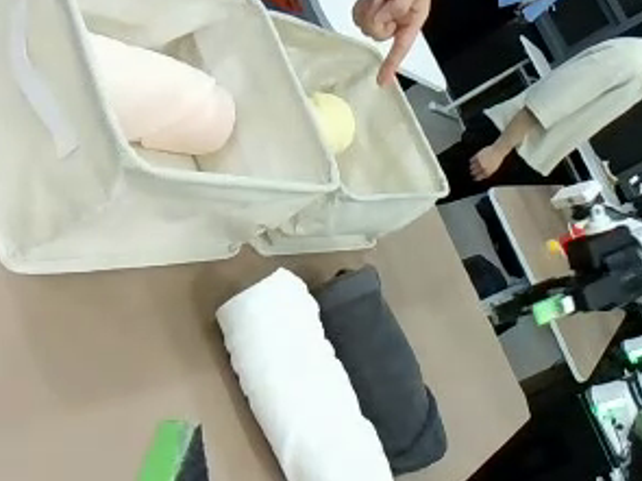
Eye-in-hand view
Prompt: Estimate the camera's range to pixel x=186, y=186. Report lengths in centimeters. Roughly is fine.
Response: 50

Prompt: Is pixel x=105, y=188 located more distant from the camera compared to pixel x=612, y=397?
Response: no

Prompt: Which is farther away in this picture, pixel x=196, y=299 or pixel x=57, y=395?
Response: pixel x=196, y=299

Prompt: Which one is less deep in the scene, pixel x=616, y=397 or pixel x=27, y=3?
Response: pixel x=27, y=3

